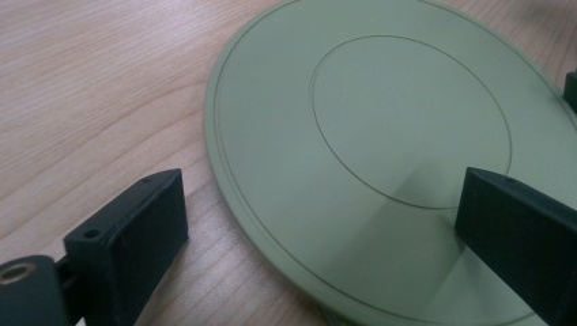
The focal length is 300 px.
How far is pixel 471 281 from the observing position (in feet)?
0.273

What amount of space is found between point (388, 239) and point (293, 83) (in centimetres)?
6.1

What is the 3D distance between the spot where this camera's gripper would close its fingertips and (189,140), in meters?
0.050

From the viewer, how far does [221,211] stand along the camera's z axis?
0.341 feet

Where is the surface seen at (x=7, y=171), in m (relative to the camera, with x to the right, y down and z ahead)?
(-0.094, 0.003, 0.098)

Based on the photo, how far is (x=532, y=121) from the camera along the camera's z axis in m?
0.115

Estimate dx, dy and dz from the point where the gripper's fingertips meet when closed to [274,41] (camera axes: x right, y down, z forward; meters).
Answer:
(-0.015, -0.055, 0.002)

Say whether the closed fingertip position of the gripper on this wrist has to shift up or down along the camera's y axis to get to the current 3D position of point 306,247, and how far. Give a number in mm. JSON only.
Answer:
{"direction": "down", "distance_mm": 19}

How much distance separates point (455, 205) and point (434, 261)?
0.020m

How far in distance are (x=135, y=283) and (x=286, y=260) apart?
41mm

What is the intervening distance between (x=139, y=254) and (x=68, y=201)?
52mm

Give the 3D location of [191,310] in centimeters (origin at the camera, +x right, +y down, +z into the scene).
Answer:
(-3.0, 4.5, 8.9)

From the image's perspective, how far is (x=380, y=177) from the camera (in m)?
0.094

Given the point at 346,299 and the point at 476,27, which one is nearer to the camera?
the point at 346,299

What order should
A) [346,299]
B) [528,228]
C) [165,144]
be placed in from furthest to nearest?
[165,144], [346,299], [528,228]

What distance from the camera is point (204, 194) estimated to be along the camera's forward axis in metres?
0.105

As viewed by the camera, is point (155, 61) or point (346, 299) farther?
point (155, 61)

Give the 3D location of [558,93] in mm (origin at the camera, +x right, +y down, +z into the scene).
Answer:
(118, -31, 128)

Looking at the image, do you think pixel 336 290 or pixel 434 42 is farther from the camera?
pixel 434 42

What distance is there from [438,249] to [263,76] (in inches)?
3.11

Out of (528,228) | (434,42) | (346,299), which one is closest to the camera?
(528,228)

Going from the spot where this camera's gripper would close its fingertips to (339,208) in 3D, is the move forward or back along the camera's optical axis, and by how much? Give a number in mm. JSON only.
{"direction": "back", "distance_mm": 23}

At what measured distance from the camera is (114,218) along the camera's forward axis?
0.061 m

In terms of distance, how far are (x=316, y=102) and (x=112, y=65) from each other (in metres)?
0.088

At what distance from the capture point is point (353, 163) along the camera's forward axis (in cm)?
9.5

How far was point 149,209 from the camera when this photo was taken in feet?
0.222

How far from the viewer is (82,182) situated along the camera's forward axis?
0.101m
